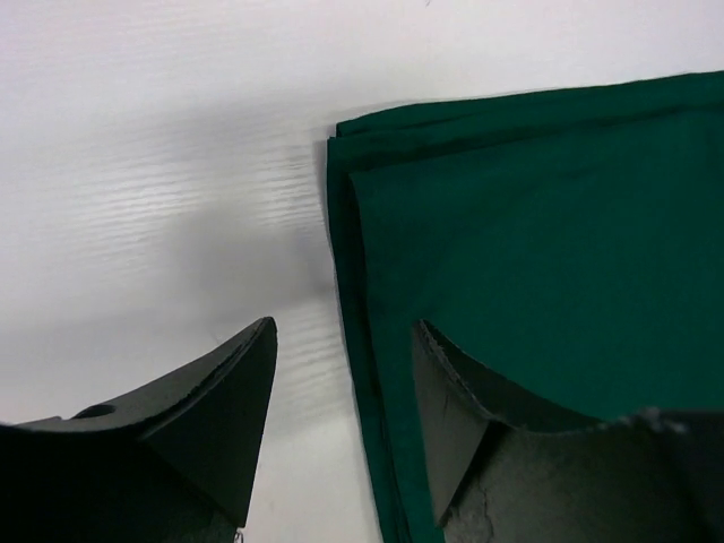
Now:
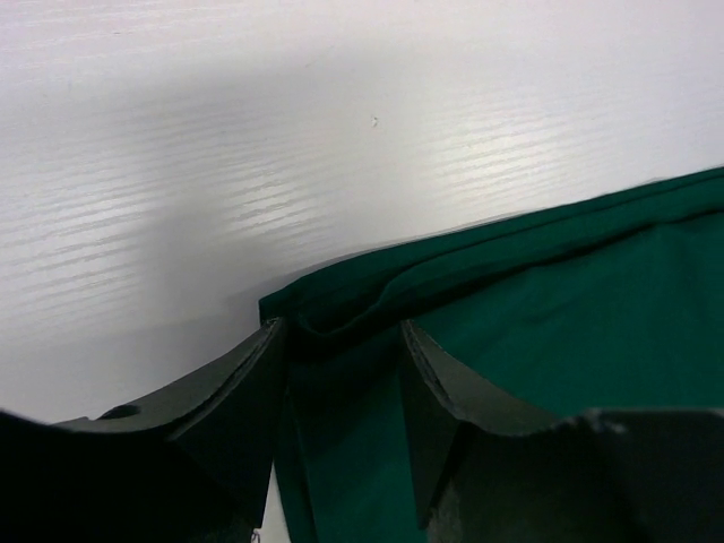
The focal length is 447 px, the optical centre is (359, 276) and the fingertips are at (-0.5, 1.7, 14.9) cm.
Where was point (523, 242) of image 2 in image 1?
[559, 110]
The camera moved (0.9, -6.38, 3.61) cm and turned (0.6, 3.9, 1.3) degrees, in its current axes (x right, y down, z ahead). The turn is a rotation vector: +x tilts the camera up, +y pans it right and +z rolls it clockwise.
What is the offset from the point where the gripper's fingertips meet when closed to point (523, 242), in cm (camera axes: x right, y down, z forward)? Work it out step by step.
Match in image 1: (559, 110)
Lens distortion: small
Without the rotation = (559, 110) rotated by (-0.6, -3.9, -1.3) degrees = (519, 116)
Parallax in y = 116 - 242 = -126 px
Pixels from centre = 116 - 276 = -160 px
Depth = (focal length * move down - pixels from centre * move ahead) / parallax = (447 * (-6.38) - (-160) * 3.61) / (-126) = (-2851.86 - (-577.6)) / (-126) = -2274.26 / (-126) = 18.0 cm
Right of the camera = (x - centre x) * depth / focal length = (523 - 359) * 18.0 / 447 = 6.6 cm
Down from the camera = (y - centre y) * depth / focal length = (242 - 276) * 18.0 / 447 = -1.4 cm
Offset = (right, down, depth) - fingertips = (6.6, -1.4, 18.0) - (-0.5, 1.7, 14.9) = (7.1, -3.1, 3.1) cm
If I closed now, would that point be between the fingertips? no
